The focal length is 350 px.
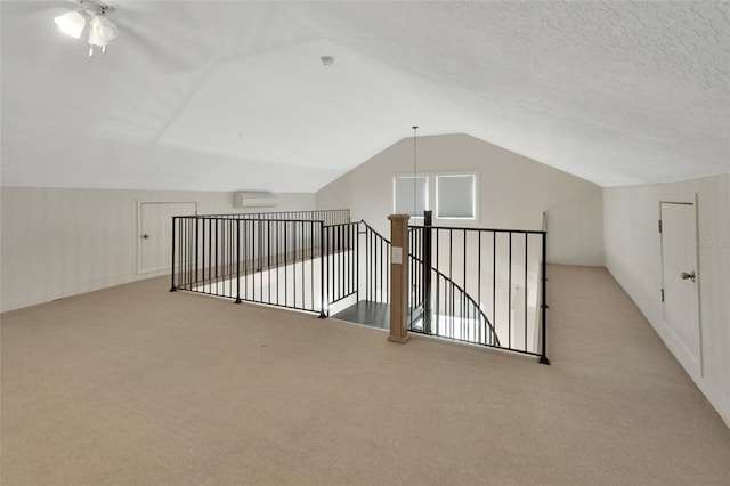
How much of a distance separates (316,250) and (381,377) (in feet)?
19.3

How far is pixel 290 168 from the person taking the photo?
22.7ft

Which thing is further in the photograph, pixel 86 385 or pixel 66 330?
pixel 66 330

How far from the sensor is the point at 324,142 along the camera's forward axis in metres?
6.40

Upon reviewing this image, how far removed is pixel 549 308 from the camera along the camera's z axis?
12.7 feet

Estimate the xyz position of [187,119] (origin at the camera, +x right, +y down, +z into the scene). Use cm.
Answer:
(-205, -143, 406)

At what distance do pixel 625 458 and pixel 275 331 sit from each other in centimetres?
257

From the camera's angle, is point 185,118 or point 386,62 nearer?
point 386,62

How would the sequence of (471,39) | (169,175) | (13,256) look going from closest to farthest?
(471,39) → (13,256) → (169,175)

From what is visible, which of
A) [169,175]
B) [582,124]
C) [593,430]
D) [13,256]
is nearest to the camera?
[593,430]

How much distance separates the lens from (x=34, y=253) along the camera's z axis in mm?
3963

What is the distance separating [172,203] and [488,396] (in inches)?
207

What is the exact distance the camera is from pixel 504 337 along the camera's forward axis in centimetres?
764

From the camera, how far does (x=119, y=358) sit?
8.66 feet

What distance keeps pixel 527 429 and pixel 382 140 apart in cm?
667

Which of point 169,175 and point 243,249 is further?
point 243,249

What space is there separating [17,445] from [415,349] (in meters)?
2.34

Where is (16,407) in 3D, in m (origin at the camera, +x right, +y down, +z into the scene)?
(-1.99, 0.94, 2.01)

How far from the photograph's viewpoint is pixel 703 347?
209cm

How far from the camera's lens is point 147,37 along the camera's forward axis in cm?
275

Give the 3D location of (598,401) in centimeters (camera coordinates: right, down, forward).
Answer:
(136, 92, 205)

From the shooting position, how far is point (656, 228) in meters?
3.11

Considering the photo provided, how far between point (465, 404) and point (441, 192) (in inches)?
250
